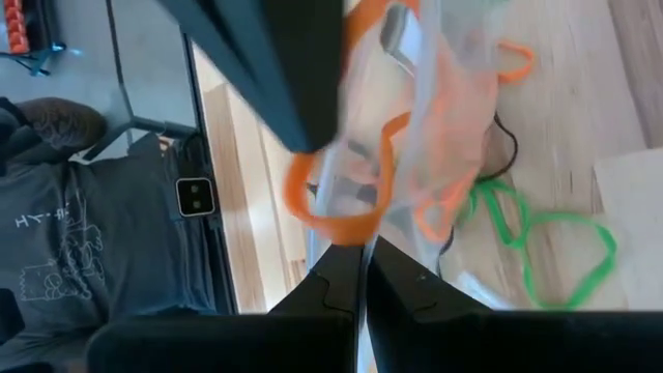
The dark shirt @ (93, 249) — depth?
66.4 centimeters
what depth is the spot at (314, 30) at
6.8 centimeters
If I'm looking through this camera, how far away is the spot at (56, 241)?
65.2 centimeters
